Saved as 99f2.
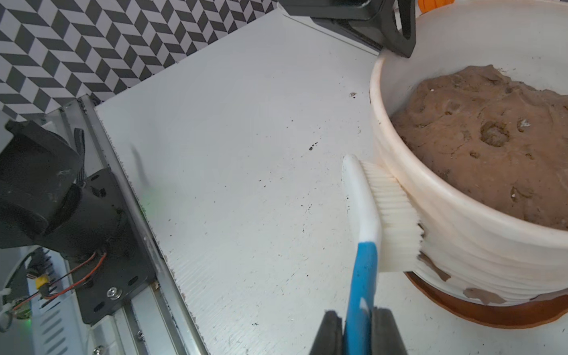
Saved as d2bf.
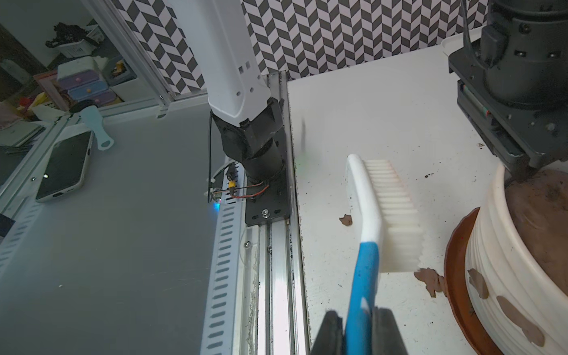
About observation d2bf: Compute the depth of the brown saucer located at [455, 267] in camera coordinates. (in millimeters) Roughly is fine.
301 mm.

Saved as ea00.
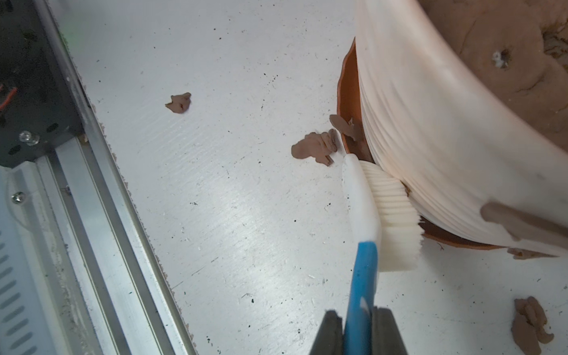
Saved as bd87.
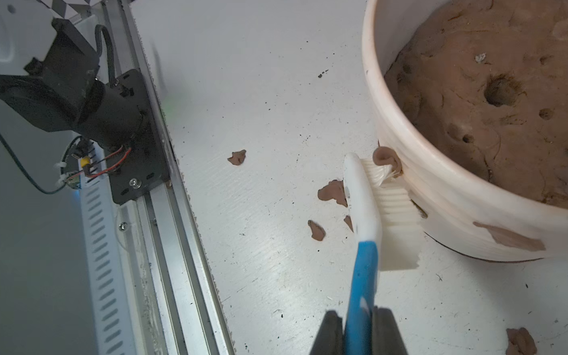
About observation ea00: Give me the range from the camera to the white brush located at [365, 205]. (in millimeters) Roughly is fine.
113 mm.

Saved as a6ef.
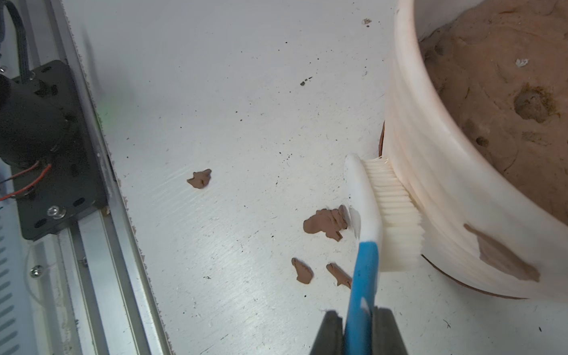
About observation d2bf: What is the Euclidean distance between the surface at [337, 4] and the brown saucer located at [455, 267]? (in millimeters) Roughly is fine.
525 mm.

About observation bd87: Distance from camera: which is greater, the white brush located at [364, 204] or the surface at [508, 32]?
The surface at [508, 32].

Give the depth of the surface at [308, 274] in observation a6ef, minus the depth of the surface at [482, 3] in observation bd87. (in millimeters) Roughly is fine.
74 mm.

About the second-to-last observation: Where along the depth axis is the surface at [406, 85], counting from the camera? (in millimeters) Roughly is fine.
169 mm.

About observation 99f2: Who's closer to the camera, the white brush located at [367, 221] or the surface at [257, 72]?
The white brush located at [367, 221].

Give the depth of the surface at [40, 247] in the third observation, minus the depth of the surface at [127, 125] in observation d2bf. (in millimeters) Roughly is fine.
-407 mm.

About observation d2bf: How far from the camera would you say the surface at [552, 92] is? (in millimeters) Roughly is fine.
122 mm.

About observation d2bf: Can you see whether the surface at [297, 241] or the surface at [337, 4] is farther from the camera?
The surface at [337, 4].

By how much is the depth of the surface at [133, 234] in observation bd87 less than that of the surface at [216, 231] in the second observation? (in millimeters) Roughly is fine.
86 mm.

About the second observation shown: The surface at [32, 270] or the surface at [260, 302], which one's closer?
The surface at [260, 302].

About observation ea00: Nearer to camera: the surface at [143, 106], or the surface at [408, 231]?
The surface at [408, 231].

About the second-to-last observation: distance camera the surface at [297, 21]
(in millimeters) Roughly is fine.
380 mm.

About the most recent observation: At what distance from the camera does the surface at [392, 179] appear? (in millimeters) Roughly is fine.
126 mm.

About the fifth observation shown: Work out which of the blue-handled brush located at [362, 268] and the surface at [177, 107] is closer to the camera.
The blue-handled brush located at [362, 268].

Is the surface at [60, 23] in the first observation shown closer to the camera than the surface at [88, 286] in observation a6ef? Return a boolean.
False

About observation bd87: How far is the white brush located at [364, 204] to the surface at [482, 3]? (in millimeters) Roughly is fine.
173 mm.

